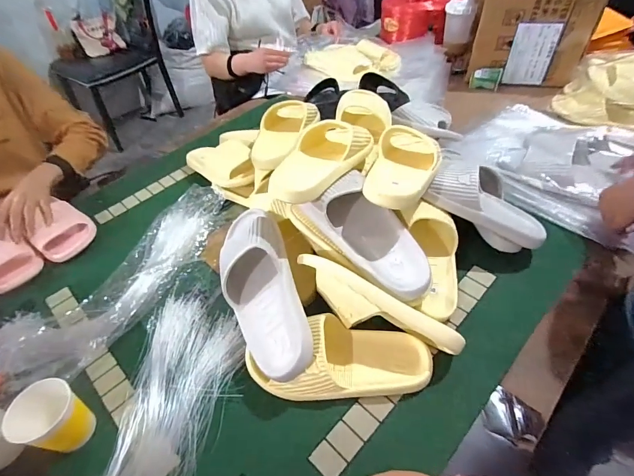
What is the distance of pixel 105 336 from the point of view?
55.7 cm

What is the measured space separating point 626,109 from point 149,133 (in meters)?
2.532

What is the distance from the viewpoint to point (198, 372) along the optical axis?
0.512 meters

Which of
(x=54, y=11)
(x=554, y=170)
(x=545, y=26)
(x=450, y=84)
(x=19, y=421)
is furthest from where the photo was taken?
(x=54, y=11)

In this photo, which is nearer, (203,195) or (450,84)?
(203,195)

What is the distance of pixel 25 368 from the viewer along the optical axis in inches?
21.28

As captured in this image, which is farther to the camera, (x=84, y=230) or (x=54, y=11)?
(x=54, y=11)

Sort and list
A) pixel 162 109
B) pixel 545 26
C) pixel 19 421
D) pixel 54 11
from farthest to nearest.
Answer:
pixel 162 109
pixel 54 11
pixel 545 26
pixel 19 421

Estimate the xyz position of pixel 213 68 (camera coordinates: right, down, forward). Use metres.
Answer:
(-0.352, -0.575, 1.236)

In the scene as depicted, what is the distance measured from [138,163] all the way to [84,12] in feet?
5.655

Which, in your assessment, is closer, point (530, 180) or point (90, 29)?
point (530, 180)

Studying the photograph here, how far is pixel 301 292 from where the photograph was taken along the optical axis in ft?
1.913

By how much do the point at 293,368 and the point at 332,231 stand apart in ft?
0.650

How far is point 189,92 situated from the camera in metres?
2.459

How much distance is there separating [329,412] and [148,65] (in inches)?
94.61

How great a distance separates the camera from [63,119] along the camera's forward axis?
85.2cm

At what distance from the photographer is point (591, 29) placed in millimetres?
917

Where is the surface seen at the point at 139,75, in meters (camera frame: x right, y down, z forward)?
(-1.136, -1.040, 2.342)

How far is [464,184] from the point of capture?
578 millimetres

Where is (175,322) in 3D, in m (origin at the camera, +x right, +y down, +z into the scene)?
(-0.224, 0.134, 0.580)

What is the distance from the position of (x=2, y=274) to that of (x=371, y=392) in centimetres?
68.0

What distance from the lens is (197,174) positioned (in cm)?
83.8

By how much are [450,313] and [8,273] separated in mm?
776
